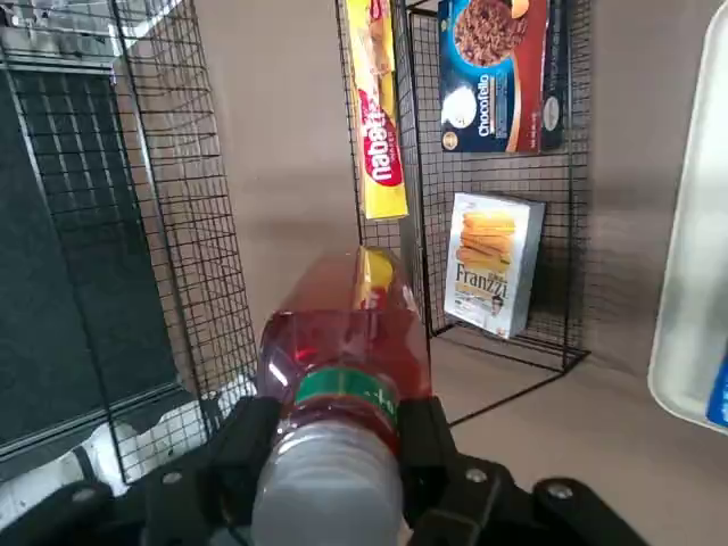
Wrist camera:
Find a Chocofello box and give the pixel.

(495, 74)

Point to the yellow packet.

(375, 114)

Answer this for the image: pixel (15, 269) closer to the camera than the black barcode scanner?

I don't see any black barcode scanner in this image.

